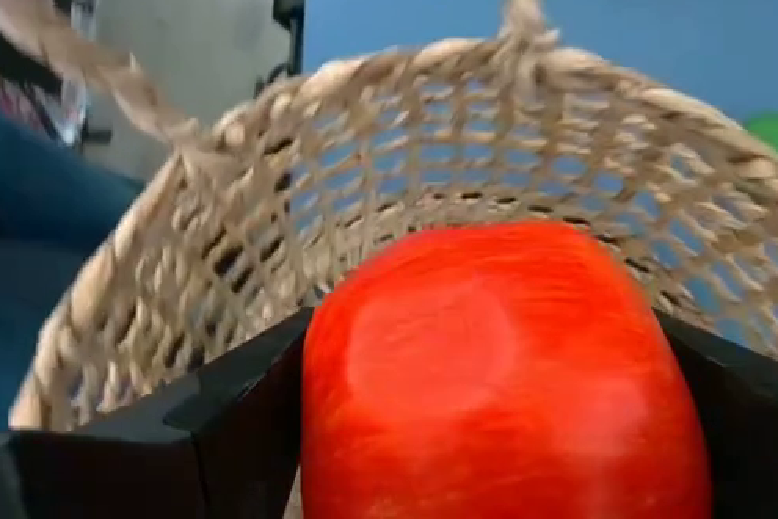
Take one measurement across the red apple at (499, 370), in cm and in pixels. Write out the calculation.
True size ≈ 5.8 cm
Opposite edges: (303, 370), (679, 370)
Size in the image = 679 − 303 = 376 px
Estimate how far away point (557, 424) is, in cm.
6.4
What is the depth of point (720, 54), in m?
0.32
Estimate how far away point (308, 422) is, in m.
0.08
